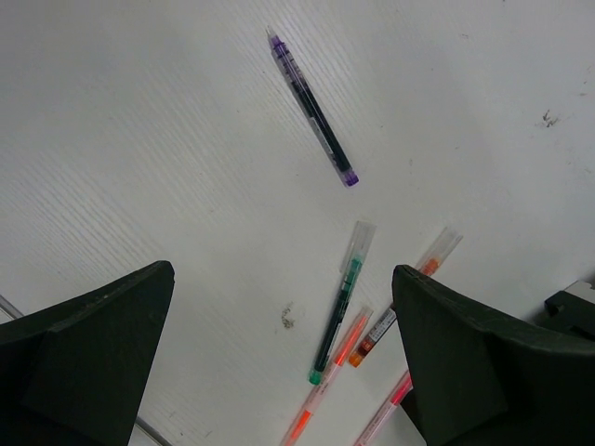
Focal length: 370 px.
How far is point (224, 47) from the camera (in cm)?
24.1
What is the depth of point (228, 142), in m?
0.25
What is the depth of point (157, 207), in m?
0.25
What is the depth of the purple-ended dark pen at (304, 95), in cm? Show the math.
True span ≈ 12.2 cm
Edges: (268, 28), (352, 185)
Span in pixels = √((352 − 268)² + (185 − 28)²) = 178 px
Depth = focal length × true span / span in pixels = 370 × 12.2 / 178 = 25.4 cm
